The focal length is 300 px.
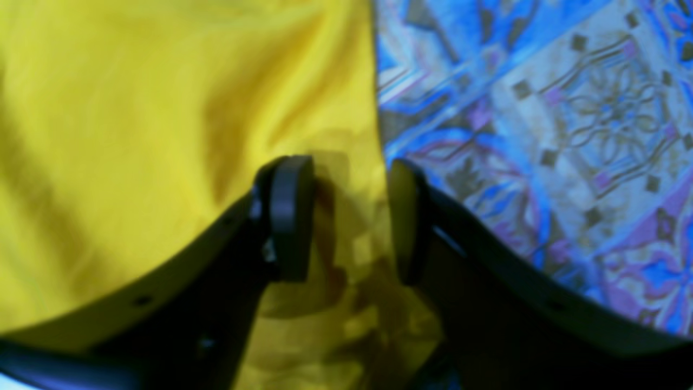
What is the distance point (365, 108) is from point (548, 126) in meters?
0.085

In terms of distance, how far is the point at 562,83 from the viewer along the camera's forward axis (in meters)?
0.136

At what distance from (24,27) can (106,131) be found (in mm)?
54

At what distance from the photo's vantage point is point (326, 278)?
0.128m

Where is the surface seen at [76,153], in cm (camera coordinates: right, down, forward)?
(-11.1, -1.7, 12.0)

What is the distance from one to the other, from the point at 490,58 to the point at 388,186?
7.5 cm

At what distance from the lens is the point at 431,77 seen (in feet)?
0.434

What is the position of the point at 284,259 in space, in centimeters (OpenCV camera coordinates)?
(-1.9, 1.9, 9.1)

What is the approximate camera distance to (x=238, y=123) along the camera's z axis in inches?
4.93

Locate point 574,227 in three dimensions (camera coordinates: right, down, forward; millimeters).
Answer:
(105, 15, 136)

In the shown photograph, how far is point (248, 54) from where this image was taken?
125 millimetres

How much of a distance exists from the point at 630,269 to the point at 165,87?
22.4cm

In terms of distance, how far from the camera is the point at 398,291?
0.130 metres

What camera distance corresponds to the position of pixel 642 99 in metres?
0.139

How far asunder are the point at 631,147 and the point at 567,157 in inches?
1.29

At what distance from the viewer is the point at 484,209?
5.25 inches

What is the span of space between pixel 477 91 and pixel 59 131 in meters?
0.178

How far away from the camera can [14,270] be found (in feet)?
0.387
